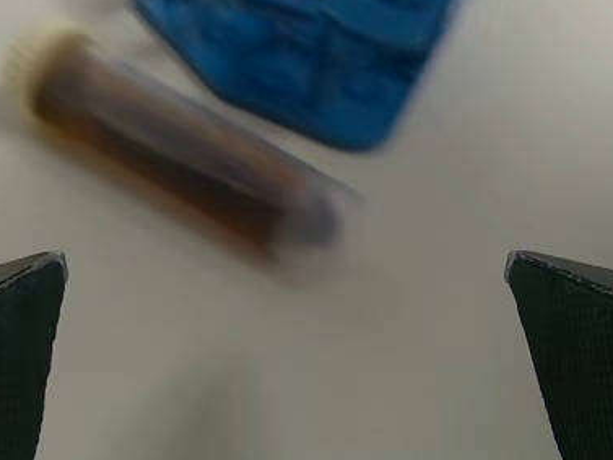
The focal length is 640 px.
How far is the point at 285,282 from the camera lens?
0.579ft

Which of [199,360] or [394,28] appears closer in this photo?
[199,360]

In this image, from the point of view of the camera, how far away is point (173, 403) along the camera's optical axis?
5.60 inches

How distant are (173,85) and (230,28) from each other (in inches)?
1.13

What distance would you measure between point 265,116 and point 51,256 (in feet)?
0.463

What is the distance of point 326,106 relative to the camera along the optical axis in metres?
0.225

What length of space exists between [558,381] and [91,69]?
154 mm

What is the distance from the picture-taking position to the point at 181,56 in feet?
0.773

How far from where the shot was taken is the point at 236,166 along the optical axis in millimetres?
179

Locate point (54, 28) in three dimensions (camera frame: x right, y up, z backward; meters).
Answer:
(-0.080, 0.064, -0.195)

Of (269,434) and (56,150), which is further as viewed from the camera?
(56,150)

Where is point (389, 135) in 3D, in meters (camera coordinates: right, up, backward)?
(0.028, 0.033, -0.232)

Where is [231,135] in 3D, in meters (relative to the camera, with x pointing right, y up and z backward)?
(-0.022, 0.027, -0.185)

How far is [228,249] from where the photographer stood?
0.180m

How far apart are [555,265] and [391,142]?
14.1cm

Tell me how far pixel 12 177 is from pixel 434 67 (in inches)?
6.77

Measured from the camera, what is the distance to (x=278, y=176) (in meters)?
0.181

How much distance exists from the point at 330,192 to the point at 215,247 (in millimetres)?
45

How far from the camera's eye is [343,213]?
0.200 meters

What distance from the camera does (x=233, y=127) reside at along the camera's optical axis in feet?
0.620
